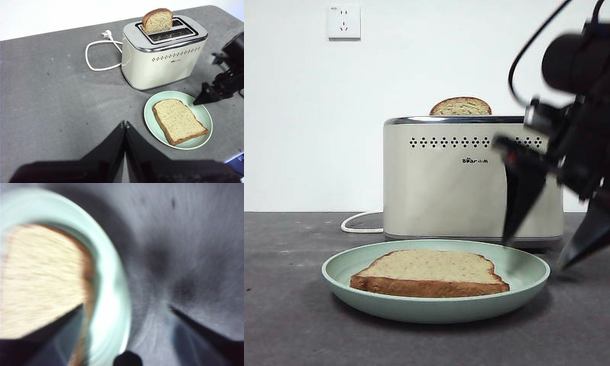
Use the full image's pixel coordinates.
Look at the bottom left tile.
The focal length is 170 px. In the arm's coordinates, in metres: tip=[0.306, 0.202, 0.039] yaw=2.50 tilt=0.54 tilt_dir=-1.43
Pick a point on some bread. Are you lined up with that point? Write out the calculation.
Bread: at (41, 278)
Spot straight below the gripper: (126, 306)
Gap right in the image ≈ -0.091 m
Gap up in the image ≈ 0.021 m
Image right, in the arm's axes = (cos(yaw), sin(yaw)) = (cos(2.50), sin(2.50)) = (-0.801, 0.598)
Image up, in the arm's axes = (-sin(yaw), cos(yaw)) = (-0.598, -0.801)
Move = gap right × image right + gap up × image up = -0.091 × (-0.801, 0.598) + 0.021 × (-0.598, -0.801) = (0.060, -0.071) m
New position = tip + move = (0.306, 0.202) + (0.060, -0.071) = (0.366, 0.131) m
Distance to move = √(0.060² + (-0.071)²) = 0.093 m
Lined up (within 0.02 m)? 0.093 ≥ 0.02, so no
